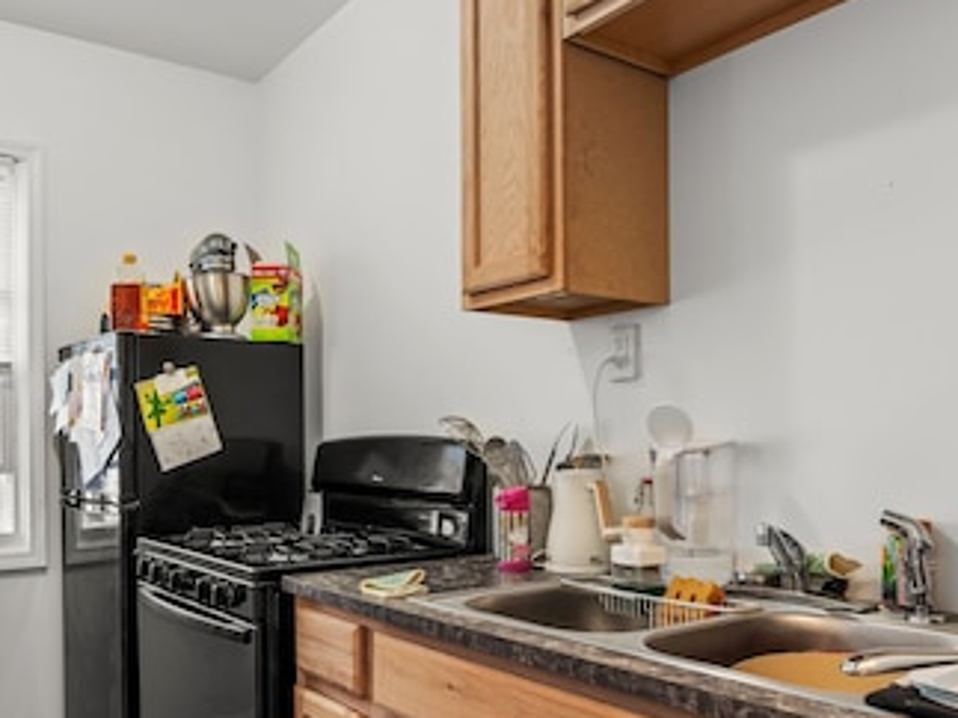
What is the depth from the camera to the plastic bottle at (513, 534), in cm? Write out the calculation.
Edges: (512, 485), (514, 573)
Physical span across the view ≈ 19.2 cm
Span in pixels = √((514 − 512)² + (573 − 485)²) = 88 px
Focal length ≈ 900 px
Distance from the camera = focal length × physical span / span in pixels = 900 × 19.2 / 88 = 196.4 cm
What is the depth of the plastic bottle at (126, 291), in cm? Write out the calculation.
Edges: (126, 251), (125, 331)
Physical span across the view ≈ 24.5 cm
Span in pixels = √((126 − 125)² + (331 − 251)²) = 80 px
Distance from the camera = focal length × physical span / span in pixels = 900 × 24.5 / 80 = 275.6 cm
